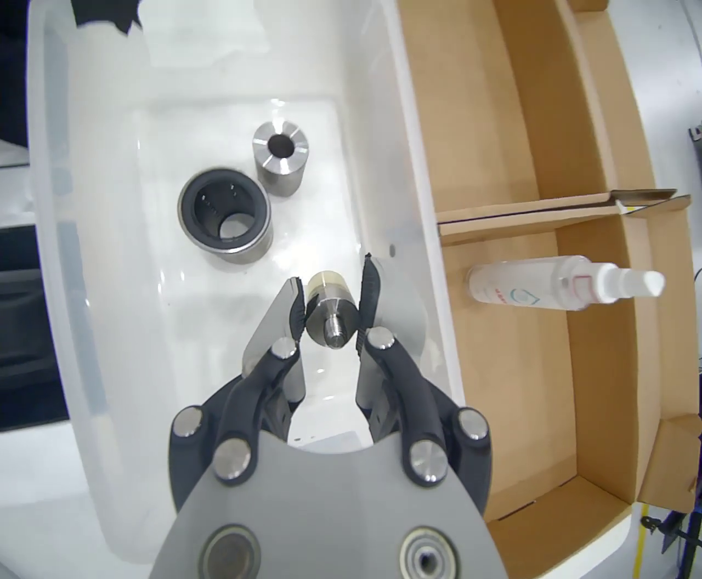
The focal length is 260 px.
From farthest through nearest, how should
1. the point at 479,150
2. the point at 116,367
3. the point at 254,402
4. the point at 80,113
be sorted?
the point at 479,150 > the point at 116,367 > the point at 80,113 > the point at 254,402

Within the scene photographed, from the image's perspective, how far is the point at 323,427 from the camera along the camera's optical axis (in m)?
0.23

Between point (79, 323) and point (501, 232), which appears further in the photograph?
point (501, 232)

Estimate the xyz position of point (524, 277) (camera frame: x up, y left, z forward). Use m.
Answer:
(0.002, -0.142, 0.198)

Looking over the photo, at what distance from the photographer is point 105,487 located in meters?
0.12

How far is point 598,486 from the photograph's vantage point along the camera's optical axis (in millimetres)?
274

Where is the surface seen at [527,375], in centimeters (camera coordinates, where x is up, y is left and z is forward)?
(-10.6, -20.5, 27.9)

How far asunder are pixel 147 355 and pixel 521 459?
385 millimetres

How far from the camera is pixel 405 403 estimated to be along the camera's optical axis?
70mm

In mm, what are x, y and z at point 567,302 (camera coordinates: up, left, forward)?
(-16, -156, 173)

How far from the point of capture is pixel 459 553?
43 millimetres

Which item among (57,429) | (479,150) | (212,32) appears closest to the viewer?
(212,32)

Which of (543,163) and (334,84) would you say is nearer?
(334,84)

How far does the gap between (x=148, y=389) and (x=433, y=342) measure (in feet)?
0.67

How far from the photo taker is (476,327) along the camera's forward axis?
10.45 inches

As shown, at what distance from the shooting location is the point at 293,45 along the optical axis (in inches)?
9.02

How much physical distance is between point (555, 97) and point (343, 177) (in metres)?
0.24

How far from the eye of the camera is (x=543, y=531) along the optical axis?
246 mm

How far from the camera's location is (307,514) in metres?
0.05

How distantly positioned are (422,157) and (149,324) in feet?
0.73

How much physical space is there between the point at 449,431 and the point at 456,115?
0.30 meters

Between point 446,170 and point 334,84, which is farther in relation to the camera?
point 446,170

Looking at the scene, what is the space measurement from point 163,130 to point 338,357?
0.772 feet
